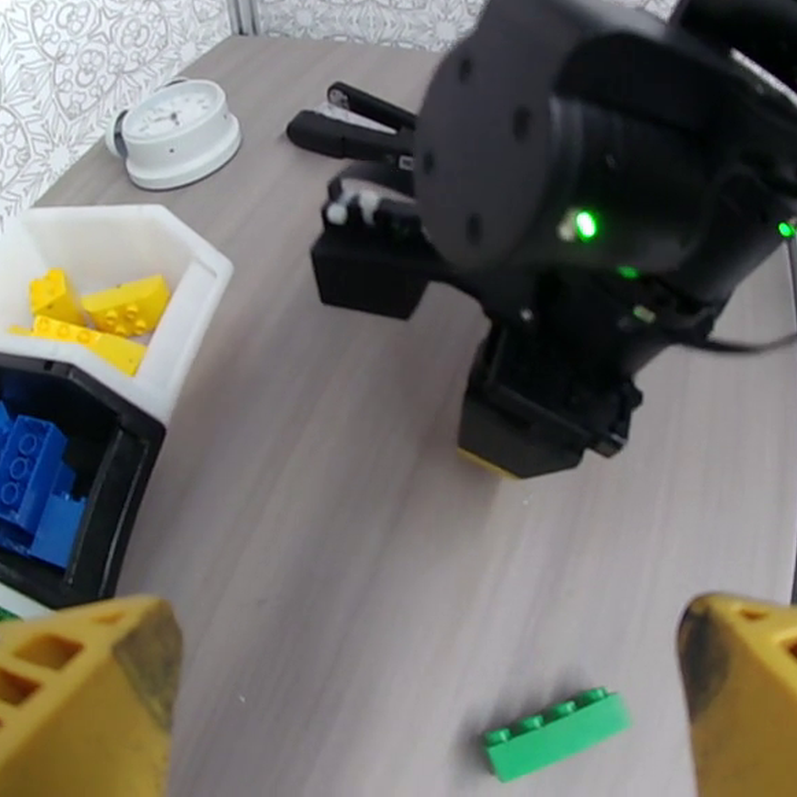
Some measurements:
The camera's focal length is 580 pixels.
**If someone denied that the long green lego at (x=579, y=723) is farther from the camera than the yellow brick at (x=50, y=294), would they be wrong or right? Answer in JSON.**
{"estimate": "right"}

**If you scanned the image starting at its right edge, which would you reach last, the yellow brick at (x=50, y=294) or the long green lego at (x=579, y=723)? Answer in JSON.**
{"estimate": "the yellow brick"}

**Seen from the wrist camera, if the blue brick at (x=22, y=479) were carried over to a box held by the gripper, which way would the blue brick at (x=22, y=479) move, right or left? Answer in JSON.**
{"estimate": "right"}

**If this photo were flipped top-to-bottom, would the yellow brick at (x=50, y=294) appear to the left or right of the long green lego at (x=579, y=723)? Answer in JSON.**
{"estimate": "left"}

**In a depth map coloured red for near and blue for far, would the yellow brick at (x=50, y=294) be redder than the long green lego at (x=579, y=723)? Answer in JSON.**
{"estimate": "no"}

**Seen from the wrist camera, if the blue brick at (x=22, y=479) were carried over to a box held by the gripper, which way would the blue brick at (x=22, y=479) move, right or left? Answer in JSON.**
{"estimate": "right"}

